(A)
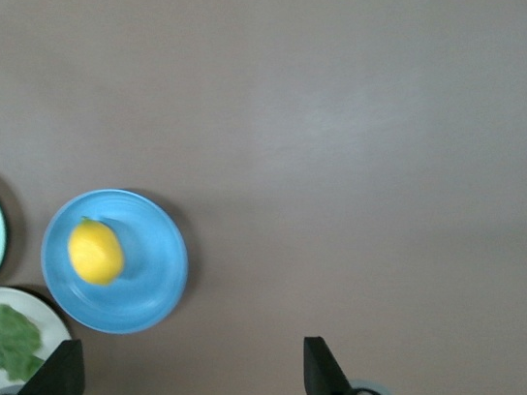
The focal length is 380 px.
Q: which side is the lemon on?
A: Left
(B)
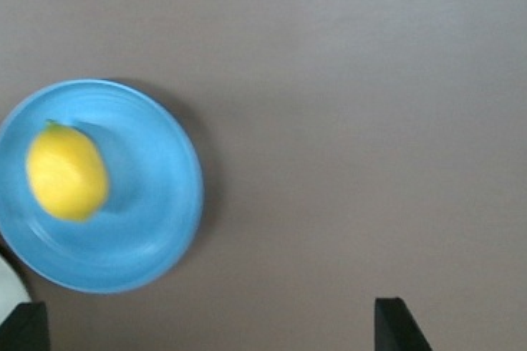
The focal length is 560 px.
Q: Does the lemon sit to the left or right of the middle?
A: Left
